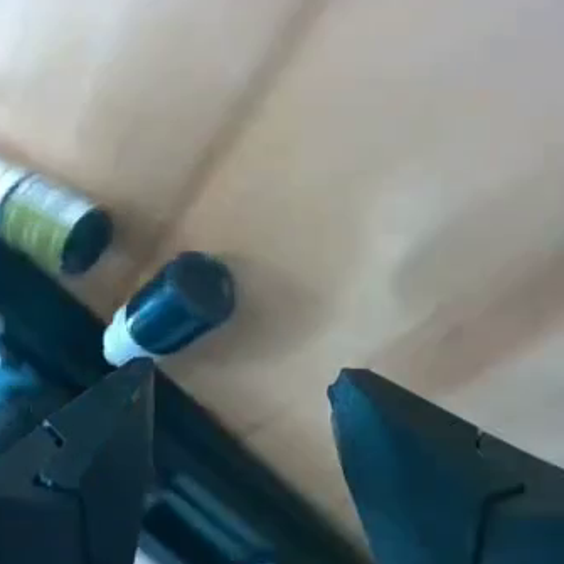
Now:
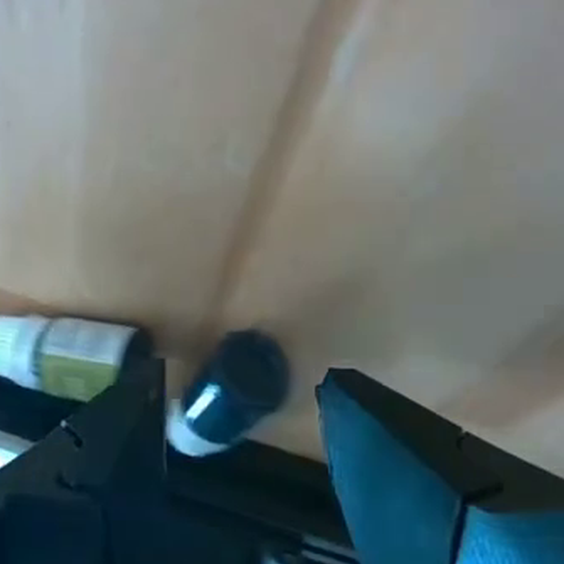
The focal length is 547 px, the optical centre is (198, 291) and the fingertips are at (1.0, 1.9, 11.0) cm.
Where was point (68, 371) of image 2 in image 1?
[27, 221]
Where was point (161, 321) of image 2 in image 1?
[127, 207]
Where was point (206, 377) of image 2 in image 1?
[158, 286]
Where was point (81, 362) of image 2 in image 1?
[42, 218]
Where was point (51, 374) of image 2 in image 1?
[12, 219]
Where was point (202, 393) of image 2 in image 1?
[151, 300]
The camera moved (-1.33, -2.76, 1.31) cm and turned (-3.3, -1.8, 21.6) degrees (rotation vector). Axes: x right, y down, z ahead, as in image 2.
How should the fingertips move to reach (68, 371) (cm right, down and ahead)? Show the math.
Match in image 1: (27, 221)
Lens distortion: small
With the camera's turn undone = (27, 221) rotated by (3.3, 1.8, -21.6) degrees = (25, 255)
Disparity in y = 255 - 371 = -116 px
Pixels from centre = 255 - 291 = -36 px
Depth = (focal length * move down - pixels from centre * move ahead) / disparity = (547 * (-2.76) - (-36) * 1.31) / (-116) = (-1509.72 - (-47.16)) / (-116) = -1462.56 / (-116) = 12.6 cm
Right of the camera = (x - centre x) * depth / focal length = (68 - 198) * 12.6 / 547 = -3.0 cm
Down from the camera = (y - centre y) * depth / focal length = (371 - 291) * 12.6 / 547 = 1.8 cm
From the fingertips = (right, down, depth) - fingertips = (-3.0, 1.8, 12.6) - (1.0, 1.9, 11.0) = (-4.0, -0.1, 1.6) cm
If I closed now, would that point be between the fingertips? no
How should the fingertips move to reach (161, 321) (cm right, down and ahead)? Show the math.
Match in image 1: (127, 207)
Lens distortion: small
With the camera's turn undone = (127, 207) rotated by (3.3, 1.8, -21.6) degrees = (112, 205)
Disparity in y = 205 - 321 = -116 px
Pixels from centre = 205 - 291 = -86 px
Depth = (focal length * move down - pixels from centre * move ahead) / disparity = (547 * (-2.76) - (-86) * 1.31) / (-116) = (-1509.72 - (-112.66)) / (-116) = -1397.06 / (-116) = 12.0 cm
Right of the camera = (x - centre x) * depth / focal length = (161 - 198) * 12.0 / 547 = -0.8 cm
Down from the camera = (y - centre y) * depth / focal length = (321 - 291) * 12.0 / 547 = 0.7 cm
From the fingertips = (right, down, depth) - fingertips = (-0.8, 0.7, 12.0) - (1.0, 1.9, 11.0) = (-1.8, -1.2, 1.0) cm
If I closed now, would that point be between the fingertips? maybe
